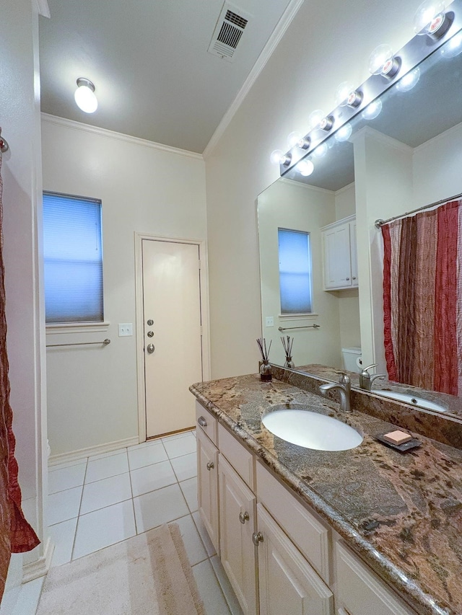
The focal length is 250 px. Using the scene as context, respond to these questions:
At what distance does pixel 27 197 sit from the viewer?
1.18m

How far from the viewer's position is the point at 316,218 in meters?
1.35

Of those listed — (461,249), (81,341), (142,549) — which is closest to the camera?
(461,249)

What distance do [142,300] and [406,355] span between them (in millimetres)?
2220

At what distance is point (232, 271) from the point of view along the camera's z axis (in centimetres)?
233

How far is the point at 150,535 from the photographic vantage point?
55.7 inches

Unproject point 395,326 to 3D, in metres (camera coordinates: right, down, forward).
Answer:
(0.66, 0.07, 1.00)

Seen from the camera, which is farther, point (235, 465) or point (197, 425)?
point (197, 425)

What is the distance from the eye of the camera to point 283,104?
1.60 metres

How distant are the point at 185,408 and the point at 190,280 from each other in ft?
4.59

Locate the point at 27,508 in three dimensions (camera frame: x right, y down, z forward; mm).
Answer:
(-963, 952, 1184)

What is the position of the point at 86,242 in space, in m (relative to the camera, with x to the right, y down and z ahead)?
(-1.35, -0.61, 2.35)

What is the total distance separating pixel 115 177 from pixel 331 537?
9.59 feet

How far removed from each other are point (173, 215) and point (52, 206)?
108 cm

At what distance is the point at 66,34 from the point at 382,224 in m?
2.21

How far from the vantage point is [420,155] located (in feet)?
2.86

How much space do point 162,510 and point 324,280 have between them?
1.74 m

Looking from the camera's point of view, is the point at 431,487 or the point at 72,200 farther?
the point at 72,200

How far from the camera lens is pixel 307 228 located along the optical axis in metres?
1.42

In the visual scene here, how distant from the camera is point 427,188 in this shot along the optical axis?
859mm

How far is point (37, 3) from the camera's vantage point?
134 cm

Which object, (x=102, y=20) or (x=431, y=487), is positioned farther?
(x=102, y=20)

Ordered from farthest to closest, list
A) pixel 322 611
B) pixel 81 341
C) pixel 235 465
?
pixel 81 341
pixel 235 465
pixel 322 611
